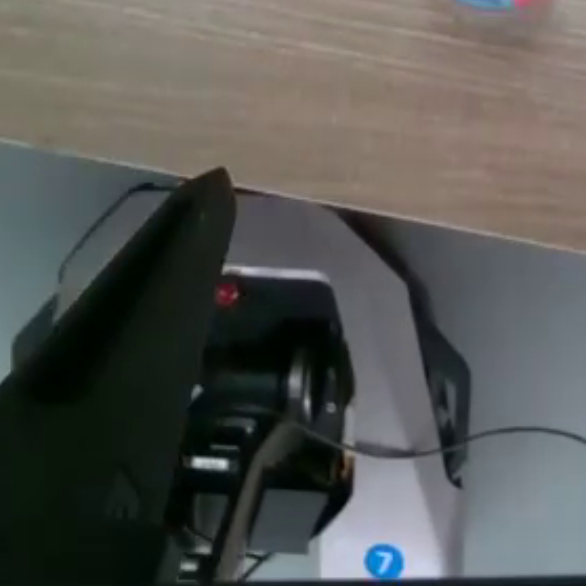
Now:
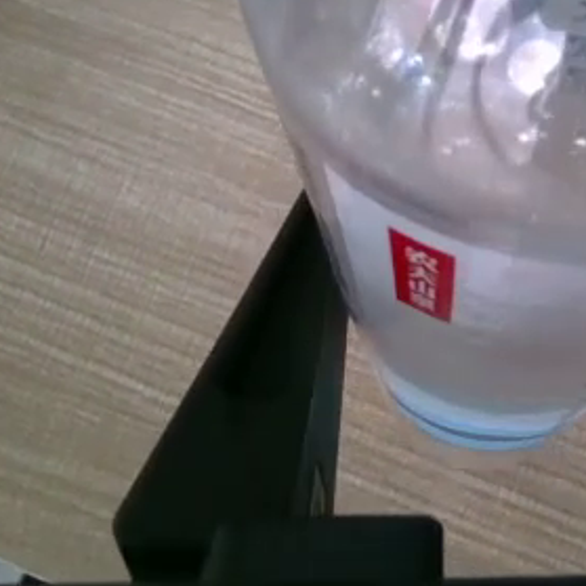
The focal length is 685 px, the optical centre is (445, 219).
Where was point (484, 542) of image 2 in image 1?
[430, 83]
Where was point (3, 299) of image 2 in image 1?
out of view
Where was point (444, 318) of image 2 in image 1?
moved
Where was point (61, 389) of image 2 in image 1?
[98, 32]
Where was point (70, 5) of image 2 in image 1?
out of view
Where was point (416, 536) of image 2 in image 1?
on the gripper
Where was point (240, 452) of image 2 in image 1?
on the gripper
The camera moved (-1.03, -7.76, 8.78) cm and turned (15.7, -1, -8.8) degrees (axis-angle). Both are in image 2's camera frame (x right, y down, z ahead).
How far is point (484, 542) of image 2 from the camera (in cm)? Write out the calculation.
Same point in image 1: (430, 83)
Lens distortion: small
Without the rotation = (430, 83) rotated by (-15.7, 1, 8.8) degrees = (448, 272)
Shift in y = 272 - 542 = -270 px
Pixels from centre = 272 - 219 = 53 px
Depth = (focal length * move down - pixels from centre * move ahead) / shift = (685 * (-7.76) - 53 * 8.78) / (-270) = (-5315.6 - 465.34) / (-270) = -5780.94 / (-270) = 21.4 cm
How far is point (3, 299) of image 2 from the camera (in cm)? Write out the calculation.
Same point in image 1: out of view, so can't triangulate
Estimated depth: about 23.5 cm
